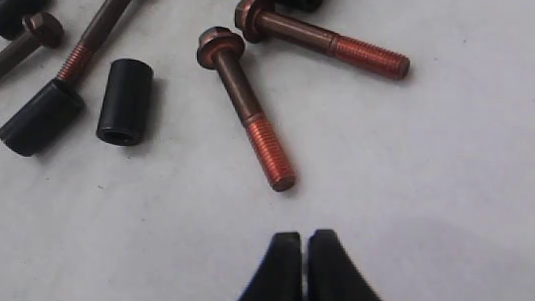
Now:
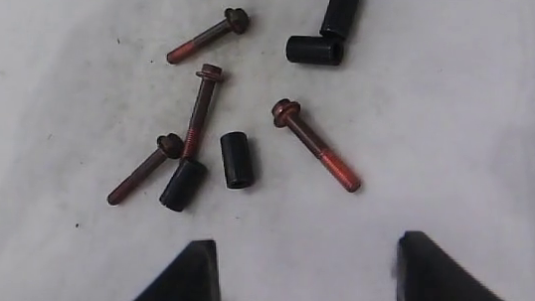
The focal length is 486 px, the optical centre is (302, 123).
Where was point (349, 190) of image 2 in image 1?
[275, 186]
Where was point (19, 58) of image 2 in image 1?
out of view
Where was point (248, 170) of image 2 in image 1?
[138, 120]
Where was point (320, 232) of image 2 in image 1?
[212, 241]
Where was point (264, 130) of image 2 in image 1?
[181, 71]
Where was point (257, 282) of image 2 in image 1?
[94, 292]
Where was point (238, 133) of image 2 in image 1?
[140, 64]
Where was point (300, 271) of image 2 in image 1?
[163, 293]
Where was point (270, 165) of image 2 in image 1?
[174, 122]
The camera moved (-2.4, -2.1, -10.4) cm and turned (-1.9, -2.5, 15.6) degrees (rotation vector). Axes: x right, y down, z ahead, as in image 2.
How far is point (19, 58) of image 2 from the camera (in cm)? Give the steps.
Same point in image 1: out of view, so can't triangulate
Estimated depth ≈ 46.9 cm
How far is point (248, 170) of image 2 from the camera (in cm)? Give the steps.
Same point in image 1: (138, 120)
Lens distortion: small
With the camera's turn undone = (138, 120) rotated by (1.9, 2.5, -15.6) degrees = (164, 145)
Shift in x = 164 - 248 = -84 px
Pixels from centre = 164 - 302 = -138 px
Depth = (focal length × move right - pixels from centre × move ahead) / shift = (486 × (-2.4) - (-138) × (-10.4)) / (-84) = (-1166.4 - 1435.2) / (-84) = -2601.6 / (-84) = 31.0 cm
